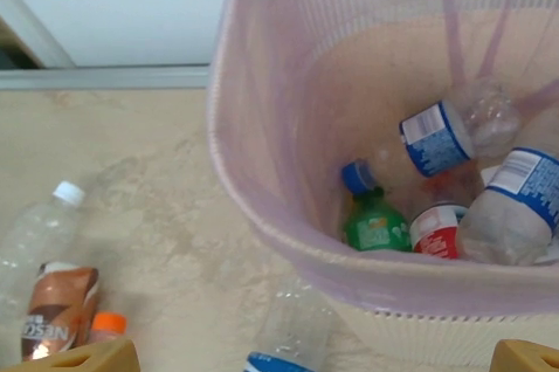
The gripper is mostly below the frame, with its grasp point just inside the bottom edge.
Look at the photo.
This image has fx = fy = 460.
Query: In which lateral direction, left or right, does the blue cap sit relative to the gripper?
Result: right
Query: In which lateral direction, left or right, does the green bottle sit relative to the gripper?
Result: right
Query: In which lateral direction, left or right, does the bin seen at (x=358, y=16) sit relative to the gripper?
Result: right
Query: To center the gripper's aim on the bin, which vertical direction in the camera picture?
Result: up
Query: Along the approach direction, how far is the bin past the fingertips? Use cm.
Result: 28.9 centimeters
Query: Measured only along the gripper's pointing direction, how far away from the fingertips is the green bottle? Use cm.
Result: 28.7 centimeters
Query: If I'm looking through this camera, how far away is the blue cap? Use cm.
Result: 42.7 centimeters
